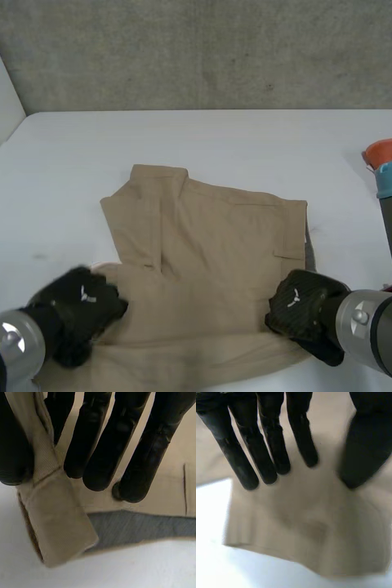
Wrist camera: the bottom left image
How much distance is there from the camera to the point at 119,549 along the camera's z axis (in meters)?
0.217

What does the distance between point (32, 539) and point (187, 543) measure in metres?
0.168

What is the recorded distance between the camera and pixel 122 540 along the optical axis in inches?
8.69

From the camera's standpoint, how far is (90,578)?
201mm

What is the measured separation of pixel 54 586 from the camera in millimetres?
188

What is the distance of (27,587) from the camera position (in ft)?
0.590

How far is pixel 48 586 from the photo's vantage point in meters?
0.186

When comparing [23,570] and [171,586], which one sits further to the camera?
[171,586]

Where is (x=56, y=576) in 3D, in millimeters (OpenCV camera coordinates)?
(-36, 76, 190)

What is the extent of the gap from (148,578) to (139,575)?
0.010 metres

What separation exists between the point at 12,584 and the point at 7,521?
0.174 feet

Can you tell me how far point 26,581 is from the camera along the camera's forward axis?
18.1cm

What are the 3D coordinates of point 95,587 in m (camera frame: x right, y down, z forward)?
(-0.002, 0.088, 0.201)

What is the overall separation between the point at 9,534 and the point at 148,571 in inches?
5.46

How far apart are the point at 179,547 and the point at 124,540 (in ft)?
0.226

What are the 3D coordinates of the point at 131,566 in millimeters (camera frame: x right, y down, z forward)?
(31, 73, 220)

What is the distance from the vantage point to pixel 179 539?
25.3cm

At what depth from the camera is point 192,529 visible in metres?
0.263

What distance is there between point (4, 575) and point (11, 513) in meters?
0.053
